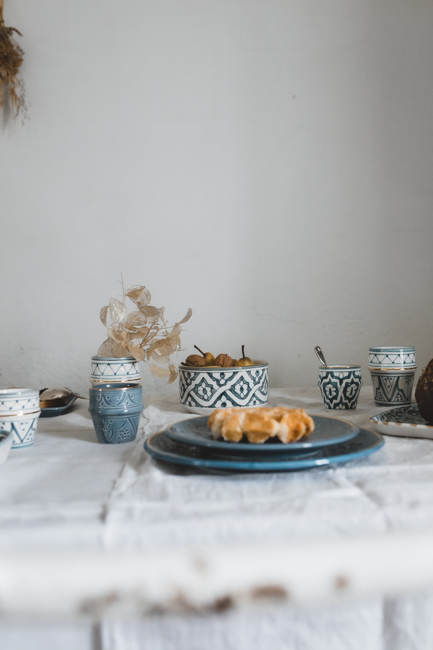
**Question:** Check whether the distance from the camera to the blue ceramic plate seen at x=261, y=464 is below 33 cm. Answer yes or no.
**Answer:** No

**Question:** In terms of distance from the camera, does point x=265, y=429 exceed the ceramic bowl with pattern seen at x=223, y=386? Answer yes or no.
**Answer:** No

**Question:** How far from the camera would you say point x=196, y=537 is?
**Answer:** Somewhere near 48.9 cm.

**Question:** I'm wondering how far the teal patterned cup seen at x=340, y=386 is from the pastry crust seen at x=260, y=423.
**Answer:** 44.9 cm or so.

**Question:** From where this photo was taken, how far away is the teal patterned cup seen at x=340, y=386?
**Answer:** That's 99.6 cm.

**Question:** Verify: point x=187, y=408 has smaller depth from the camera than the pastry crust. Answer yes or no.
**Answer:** No

